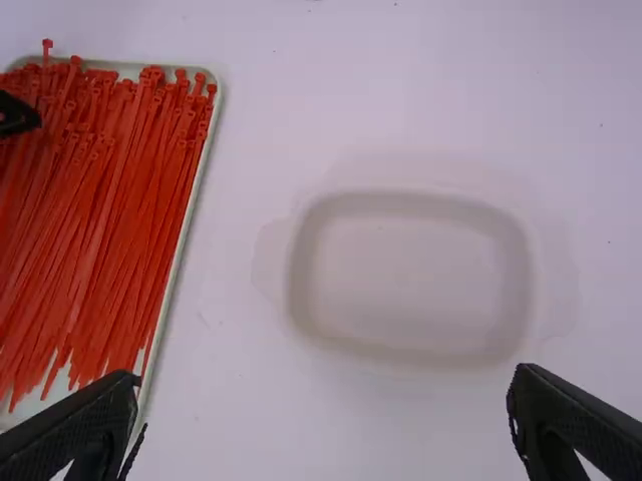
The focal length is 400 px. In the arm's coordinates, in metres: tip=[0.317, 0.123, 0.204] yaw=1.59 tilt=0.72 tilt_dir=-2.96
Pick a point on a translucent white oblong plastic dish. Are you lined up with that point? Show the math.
Translucent white oblong plastic dish: pixel (406, 276)
Going straight down, the gripper lands at: (365, 359)
Error right in the image ~ 0.036 m
Error up in the image ~ 0.068 m
Image right, in the arm's axes = (cos(yaw), sin(yaw)) = (cos(1.59), sin(1.59)) = (-0.019, 1.000)
Image up, in the arm's axes = (-sin(yaw), cos(yaw)) = (-1.000, -0.019)
Move = error right * image right + error up * image up = 0.036 * (-0.019, 1.000) + 0.068 * (-1.000, -0.019) = (-0.069, 0.035) m
Target = tip + move = (0.317, 0.123) + (-0.069, 0.035) = (0.248, 0.158) m
Distance to move = sqrt((-0.069)**2 + 0.035**2) = 0.077 m
Lined up (within 0.02 m)? 0.077 >= 0.02, so no
